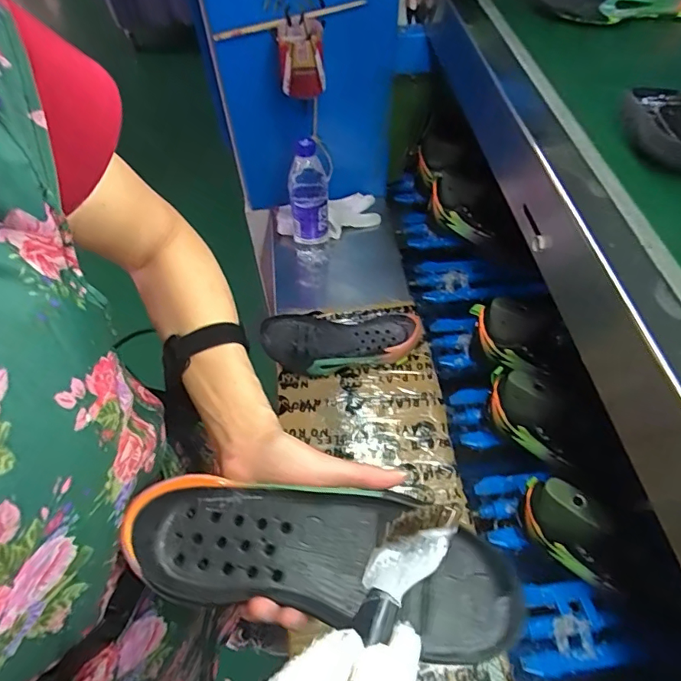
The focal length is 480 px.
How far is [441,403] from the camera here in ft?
2.34

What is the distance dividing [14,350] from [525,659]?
62.8 centimetres

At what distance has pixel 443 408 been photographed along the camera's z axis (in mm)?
710

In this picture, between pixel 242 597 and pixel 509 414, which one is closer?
pixel 242 597

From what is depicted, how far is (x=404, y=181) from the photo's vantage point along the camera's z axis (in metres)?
1.05

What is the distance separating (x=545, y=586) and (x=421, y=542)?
0.48 m

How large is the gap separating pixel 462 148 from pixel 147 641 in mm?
886

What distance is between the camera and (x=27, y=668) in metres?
0.26

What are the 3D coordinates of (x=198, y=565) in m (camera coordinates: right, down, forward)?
(-0.092, 0.146, 0.312)

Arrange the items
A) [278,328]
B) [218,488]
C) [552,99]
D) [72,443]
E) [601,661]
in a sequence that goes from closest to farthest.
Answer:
[72,443], [218,488], [552,99], [601,661], [278,328]

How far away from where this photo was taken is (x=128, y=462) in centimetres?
27.7

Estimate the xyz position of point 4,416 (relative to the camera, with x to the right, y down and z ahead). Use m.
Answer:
(-0.136, 0.031, 0.195)

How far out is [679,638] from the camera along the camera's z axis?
546 millimetres

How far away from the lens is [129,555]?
0.29 metres

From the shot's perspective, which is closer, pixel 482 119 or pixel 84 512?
pixel 84 512

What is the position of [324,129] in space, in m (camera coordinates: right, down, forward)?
(-0.033, -0.419, 0.954)

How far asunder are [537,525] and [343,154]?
76.9 cm

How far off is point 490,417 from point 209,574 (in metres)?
0.49

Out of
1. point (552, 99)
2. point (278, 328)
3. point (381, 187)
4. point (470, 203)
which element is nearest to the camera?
point (552, 99)

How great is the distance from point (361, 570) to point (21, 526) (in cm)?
20.2

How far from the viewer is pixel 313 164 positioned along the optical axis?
2.445ft

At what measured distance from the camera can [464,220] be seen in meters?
0.90

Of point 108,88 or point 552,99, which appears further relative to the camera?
point 552,99
